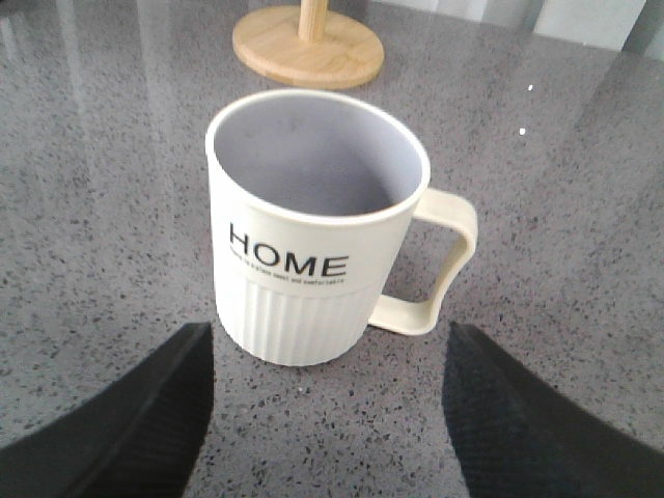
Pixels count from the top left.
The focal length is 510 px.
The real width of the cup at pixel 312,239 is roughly 10.2 centimeters.
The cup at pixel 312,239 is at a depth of 16.7 centimeters.
